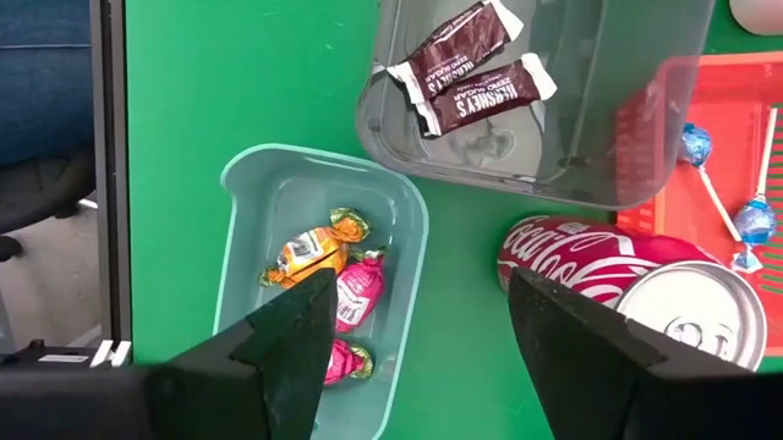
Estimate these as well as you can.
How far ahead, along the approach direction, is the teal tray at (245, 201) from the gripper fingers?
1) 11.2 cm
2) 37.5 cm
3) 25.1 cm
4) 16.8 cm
1)
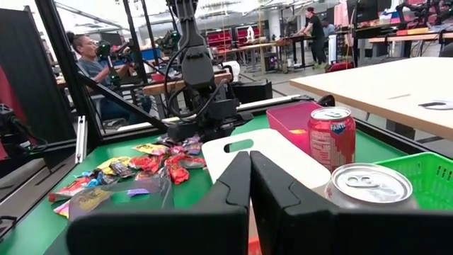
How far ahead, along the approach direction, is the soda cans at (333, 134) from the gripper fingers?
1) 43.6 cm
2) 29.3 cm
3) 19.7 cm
3)
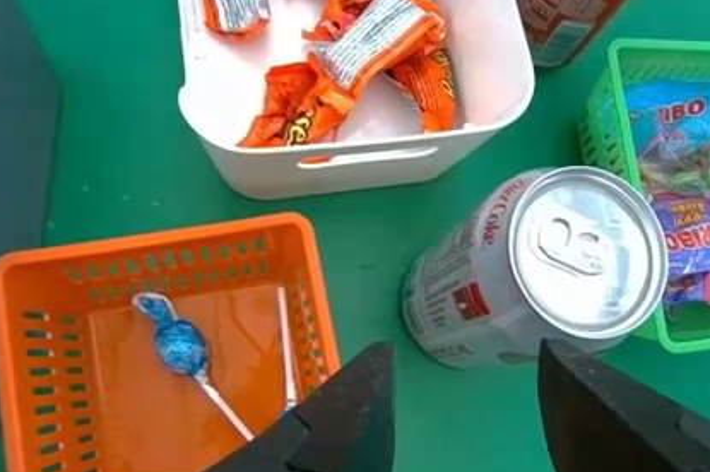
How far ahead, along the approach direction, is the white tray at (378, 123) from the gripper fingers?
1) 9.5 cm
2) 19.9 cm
2)
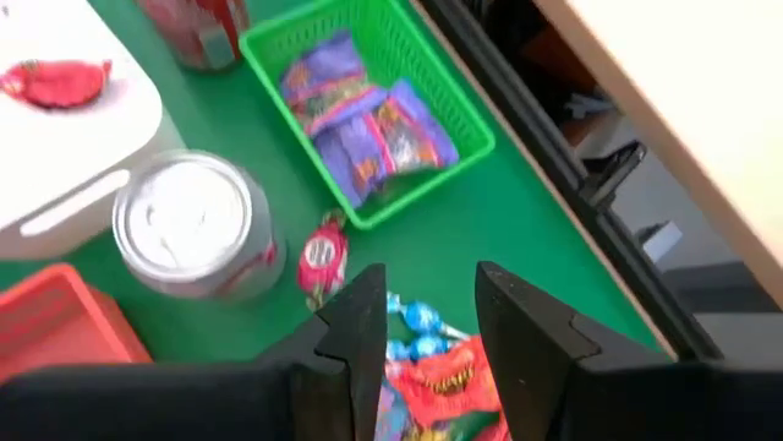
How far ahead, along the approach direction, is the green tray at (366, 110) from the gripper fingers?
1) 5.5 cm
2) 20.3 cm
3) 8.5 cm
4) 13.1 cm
2)
